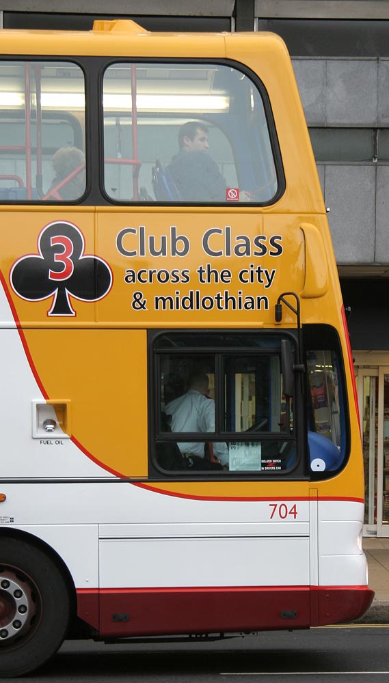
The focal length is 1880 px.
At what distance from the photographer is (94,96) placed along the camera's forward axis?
13.4 meters

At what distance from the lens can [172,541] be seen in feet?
42.5

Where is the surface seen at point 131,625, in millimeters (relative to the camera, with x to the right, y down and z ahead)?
(-429, 1944, 12844)

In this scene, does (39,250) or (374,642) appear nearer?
(39,250)

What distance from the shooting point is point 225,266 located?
1333cm

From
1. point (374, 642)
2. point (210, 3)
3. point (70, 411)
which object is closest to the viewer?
point (70, 411)

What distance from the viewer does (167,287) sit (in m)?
13.3

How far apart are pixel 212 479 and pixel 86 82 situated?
2971mm

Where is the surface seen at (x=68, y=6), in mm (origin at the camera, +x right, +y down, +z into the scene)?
(-1822, -4830, 27094)

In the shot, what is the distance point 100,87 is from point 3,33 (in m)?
0.81

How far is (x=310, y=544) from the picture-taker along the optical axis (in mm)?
13141

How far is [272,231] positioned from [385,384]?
1640cm

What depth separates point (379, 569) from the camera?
80.2ft

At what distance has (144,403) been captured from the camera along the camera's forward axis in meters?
13.2

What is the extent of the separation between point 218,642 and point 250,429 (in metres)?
4.16

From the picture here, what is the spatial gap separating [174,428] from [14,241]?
1728 mm

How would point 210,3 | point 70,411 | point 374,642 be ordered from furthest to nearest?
point 210,3 > point 374,642 > point 70,411

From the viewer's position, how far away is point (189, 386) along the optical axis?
13266 millimetres

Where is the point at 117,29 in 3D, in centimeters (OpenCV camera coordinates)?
(-57, -232, 1395)

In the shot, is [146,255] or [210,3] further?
[210,3]

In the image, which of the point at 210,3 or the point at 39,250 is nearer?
the point at 39,250

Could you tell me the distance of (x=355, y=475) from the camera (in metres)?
13.3

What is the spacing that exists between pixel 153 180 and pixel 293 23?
14711mm
